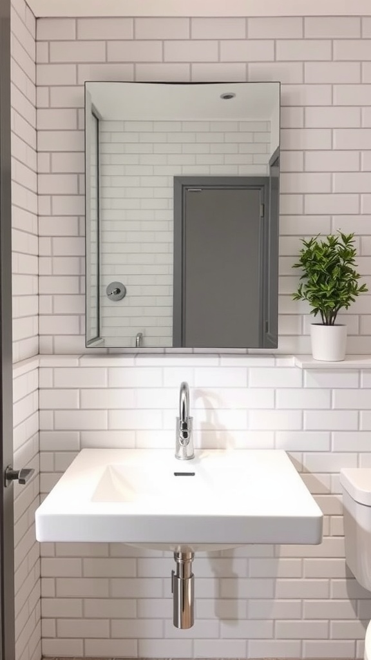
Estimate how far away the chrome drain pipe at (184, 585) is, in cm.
161.7
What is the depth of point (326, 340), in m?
1.705
